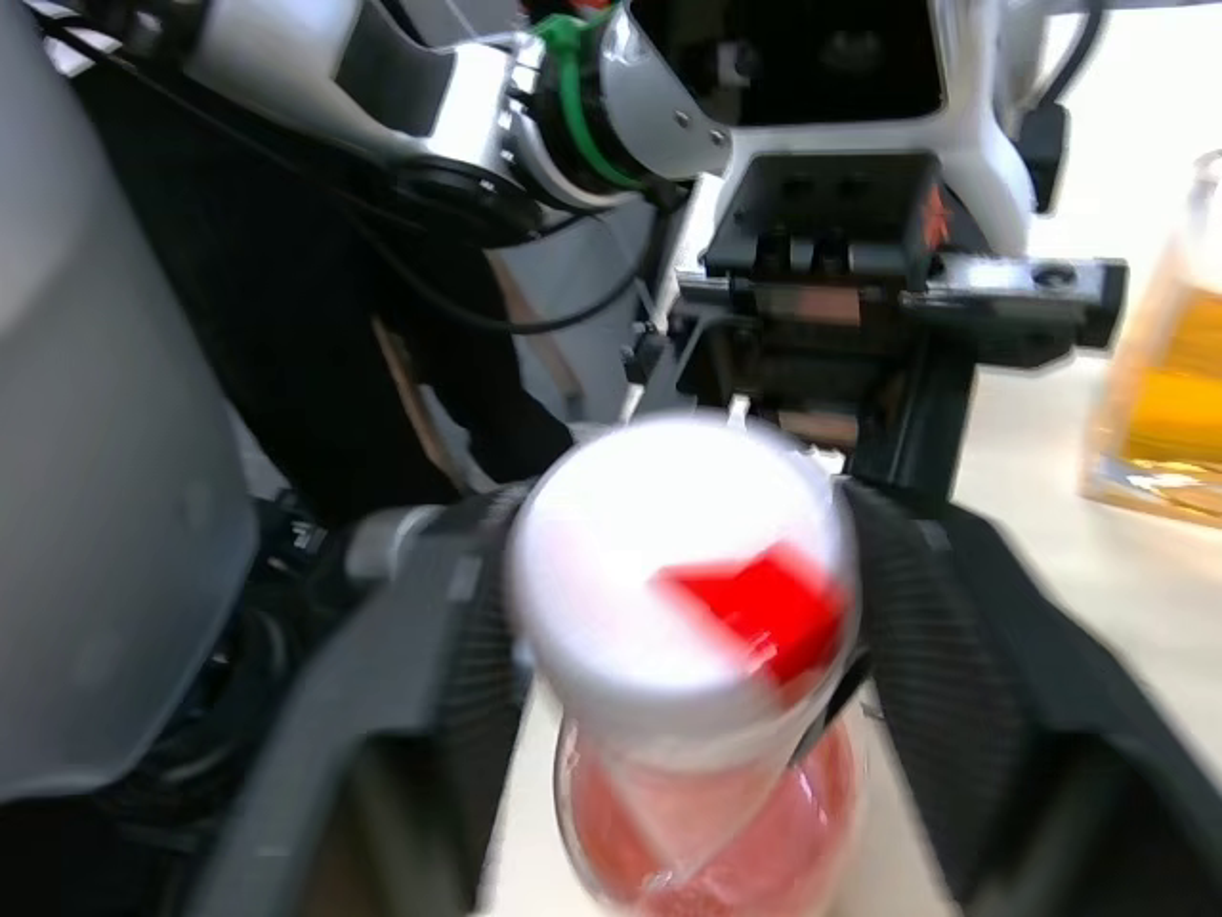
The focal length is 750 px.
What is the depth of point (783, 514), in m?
0.08
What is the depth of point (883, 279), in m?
0.13
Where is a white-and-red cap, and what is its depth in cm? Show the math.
Pixel: (684, 600)
Edges: (508, 585), (852, 585)
Span in the image = 852 - 508 = 344 px
Actual span ≈ 3.7 cm
Distance = focal length · actual span / span in the image = 750 · 3.7 / 344 = 8.1 cm
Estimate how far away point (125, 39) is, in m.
0.23
